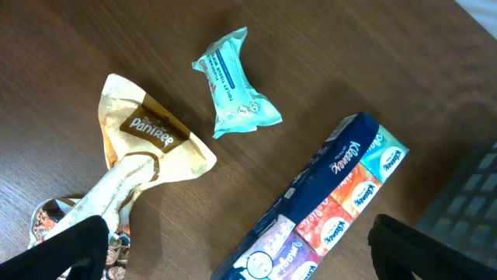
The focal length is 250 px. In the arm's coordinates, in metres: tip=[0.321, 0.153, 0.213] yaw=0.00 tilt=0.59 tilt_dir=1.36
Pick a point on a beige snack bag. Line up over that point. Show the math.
Beige snack bag: pixel (158, 155)
Going straight down, the gripper lands at: (224, 188)
Gap right in the picture ≈ -0.072 m
Gap up in the picture ≈ 0.039 m
Picture right, in the arm's axes = (cos(yaw), sin(yaw)) = (cos(0.00), sin(0.00)) = (1.000, 0.000)
Picture up, in the arm's axes = (-sin(yaw), cos(yaw)) = (0.000, 1.000)
Move = gap right * picture right + gap up * picture up = -0.072 * (1.000, 0.000) + 0.039 * (0.000, 1.000) = (-0.072, 0.039) m
New position = tip + move = (0.321, 0.153) + (-0.072, 0.039) = (0.249, 0.192) m
Distance to move = sqrt((-0.072)^2 + 0.039^2) = 0.082 m
Already lined up (within 0.02 m)? 0.082 >= 0.02, so no
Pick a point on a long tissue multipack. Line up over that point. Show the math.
Long tissue multipack: pixel (300, 228)
Going straight down, the gripper lands at: (224, 188)
Gap right in the picture ≈ 0.080 m
Gap up in the picture ≈ -0.037 m
Picture right, in the arm's axes = (cos(yaw), sin(yaw)) = (cos(0.00), sin(0.00)) = (1.000, 0.000)
Picture up, in the arm's axes = (-sin(yaw), cos(yaw)) = (0.000, 1.000)
Move = gap right * picture right + gap up * picture up = 0.080 * (1.000, 0.000) + (-0.037) * (0.000, 1.000) = (0.080, -0.037) m
New position = tip + move = (0.321, 0.153) + (0.080, -0.037) = (0.401, 0.116) m
Distance to move = sqrt(0.080^2 + (-0.037)^2) = 0.088 m
Already lined up (within 0.02 m)? 0.088 >= 0.02, so no
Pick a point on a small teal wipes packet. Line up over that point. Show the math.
Small teal wipes packet: pixel (245, 111)
Going straight down, the gripper lands at: (224, 188)
Gap right in the picture ≈ 0.021 m
Gap up in the picture ≈ 0.088 m
Picture right, in the arm's axes = (cos(yaw), sin(yaw)) = (cos(0.00), sin(0.00)) = (1.000, 0.000)
Picture up, in the arm's axes = (-sin(yaw), cos(yaw)) = (0.000, 1.000)
Move = gap right * picture right + gap up * picture up = 0.021 * (1.000, 0.000) + 0.088 * (0.000, 1.000) = (0.021, 0.088) m
New position = tip + move = (0.321, 0.153) + (0.021, 0.088) = (0.342, 0.241) m
Distance to move = sqrt(0.021^2 + 0.088^2) = 0.090 m
Already lined up (within 0.02 m)? 0.090 >= 0.02, so no
